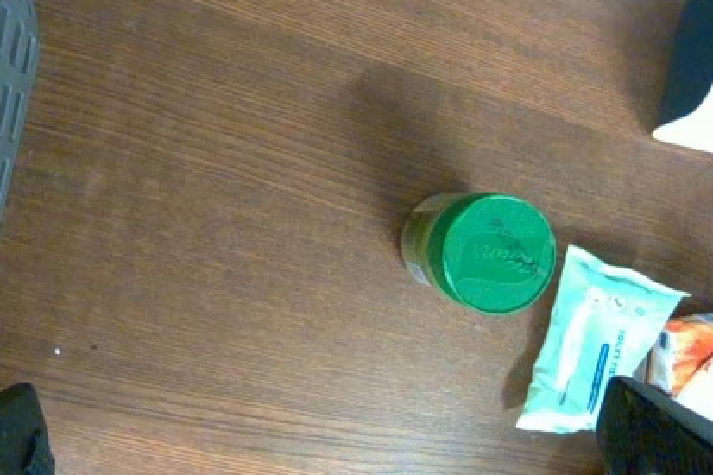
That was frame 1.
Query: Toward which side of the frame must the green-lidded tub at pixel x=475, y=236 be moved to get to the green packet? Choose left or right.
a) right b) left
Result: a)
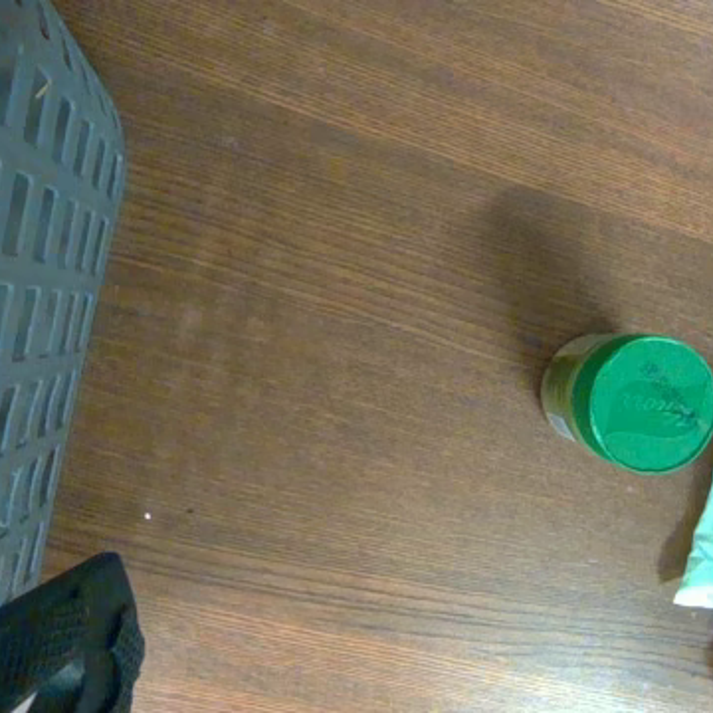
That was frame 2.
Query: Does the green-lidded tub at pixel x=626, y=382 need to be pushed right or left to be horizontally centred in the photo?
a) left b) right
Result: a)
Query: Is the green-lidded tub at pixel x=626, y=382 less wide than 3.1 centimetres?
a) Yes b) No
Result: b)
